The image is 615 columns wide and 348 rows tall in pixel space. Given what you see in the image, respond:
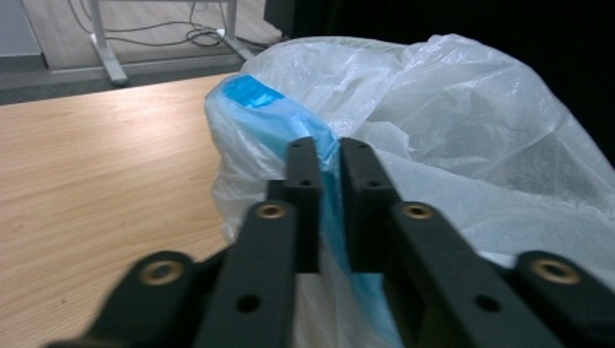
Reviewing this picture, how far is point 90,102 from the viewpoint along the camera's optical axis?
423 millimetres

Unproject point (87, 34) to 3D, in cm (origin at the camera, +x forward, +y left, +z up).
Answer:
(169.9, 119.1, 76.1)

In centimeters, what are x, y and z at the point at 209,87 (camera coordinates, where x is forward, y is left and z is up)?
(51.1, 15.7, 14.0)

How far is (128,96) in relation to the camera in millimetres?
449

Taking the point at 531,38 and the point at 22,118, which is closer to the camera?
the point at 22,118

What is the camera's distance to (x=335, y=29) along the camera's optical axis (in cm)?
158.5

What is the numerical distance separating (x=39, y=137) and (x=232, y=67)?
157.3 cm

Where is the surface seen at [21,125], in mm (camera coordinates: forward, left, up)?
(366, 335, 56)

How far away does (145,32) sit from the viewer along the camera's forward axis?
188.7 cm

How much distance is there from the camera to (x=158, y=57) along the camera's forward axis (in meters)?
1.715

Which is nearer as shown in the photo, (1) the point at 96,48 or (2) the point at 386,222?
(2) the point at 386,222

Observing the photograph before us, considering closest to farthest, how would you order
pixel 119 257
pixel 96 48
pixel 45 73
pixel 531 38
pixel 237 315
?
1. pixel 237 315
2. pixel 119 257
3. pixel 531 38
4. pixel 45 73
5. pixel 96 48

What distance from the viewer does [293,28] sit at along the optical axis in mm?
1806

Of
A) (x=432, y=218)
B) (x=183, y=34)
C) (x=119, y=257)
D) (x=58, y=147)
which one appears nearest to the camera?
(x=432, y=218)

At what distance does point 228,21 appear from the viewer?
1940 millimetres

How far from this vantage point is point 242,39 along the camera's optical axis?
82.27 inches

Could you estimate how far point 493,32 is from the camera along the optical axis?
107.3cm

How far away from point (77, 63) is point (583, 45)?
1.981m

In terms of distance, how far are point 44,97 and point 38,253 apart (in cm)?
137.5

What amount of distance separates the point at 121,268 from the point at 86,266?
0.028m

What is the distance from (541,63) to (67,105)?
1.205 metres

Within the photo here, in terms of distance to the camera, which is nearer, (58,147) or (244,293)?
(244,293)

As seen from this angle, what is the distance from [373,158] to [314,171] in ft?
0.065
